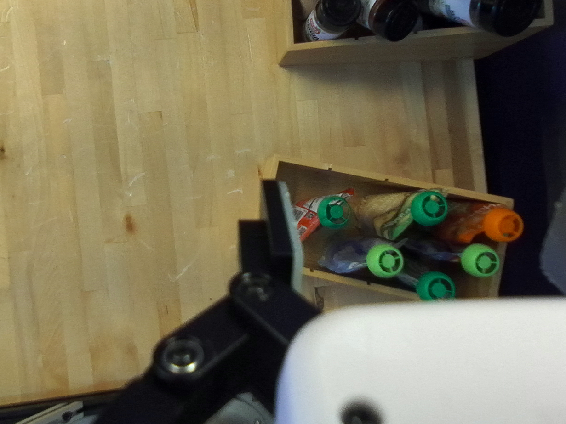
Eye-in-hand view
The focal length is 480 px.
Question: In pixel coordinates where y counts downward from the top row, which of the bottle at (488,0) or the orange cap at (503,223) has the larger y value?
a. the orange cap
b. the bottle
Answer: a.

Question: If one arm comes in from the left edge of the photo and another from the right, which arm is farther from the orange cap at (503,223), left or right?
a. right
b. left
Answer: b.

Question: If a waterline drawn on the image rose steadily from its bottom edge, which of the bottle at (488,0) or the orange cap at (503,223) would it reach first?
a. the bottle
b. the orange cap
Answer: b.

Question: Would cropping away the right half of the photo leave the orange cap at (503,223) in it?
a. yes
b. no
Answer: b.

Question: Which side of the photo is the wooden box at (460,42) on, left or right?
a. left
b. right
Answer: b.

